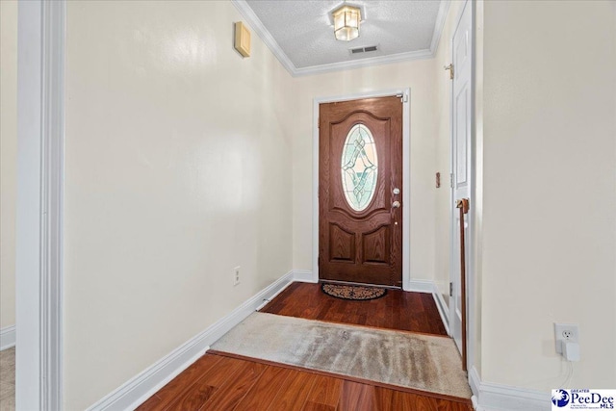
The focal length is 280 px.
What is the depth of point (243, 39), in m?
2.141
